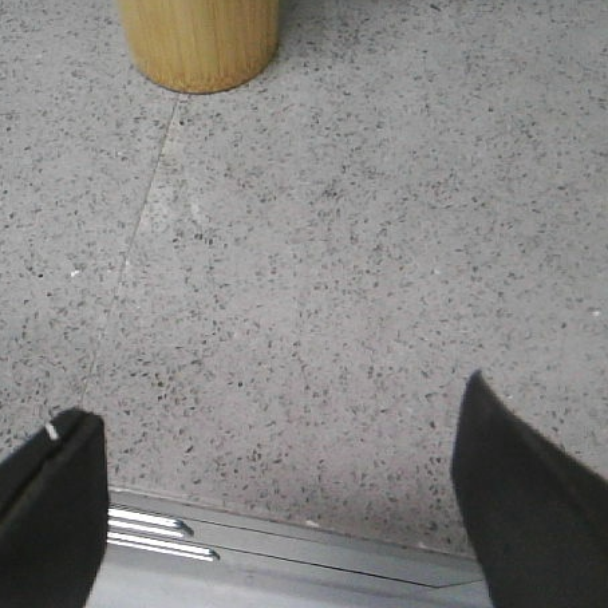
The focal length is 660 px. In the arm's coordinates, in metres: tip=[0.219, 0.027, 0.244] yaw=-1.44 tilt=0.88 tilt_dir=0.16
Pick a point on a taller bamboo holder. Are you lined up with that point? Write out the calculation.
Taller bamboo holder: pixel (201, 22)
Going straight down, the gripper lands at: (296, 552)
Offset right in the image ~ -0.033 m
Offset up in the image ~ 0.213 m
Image right, in the arm's axes = (cos(yaw), sin(yaw)) = (cos(-1.44), sin(-1.44)) = (0.130, -0.991)
Image up, in the arm's axes = (-sin(yaw), cos(yaw)) = (0.991, 0.130)
Move = offset right * image right + offset up * image up = -0.033 * (0.130, -0.991) + 0.213 * (0.991, 0.130) = (0.207, 0.060) m
Target = tip + move = (0.219, 0.027) + (0.207, 0.060) = (0.426, 0.087) m
Length of the move = sqrt(0.207**2 + 0.060**2) = 0.216 m
Lined up (within 0.02 m)? 0.216 >= 0.02, so no
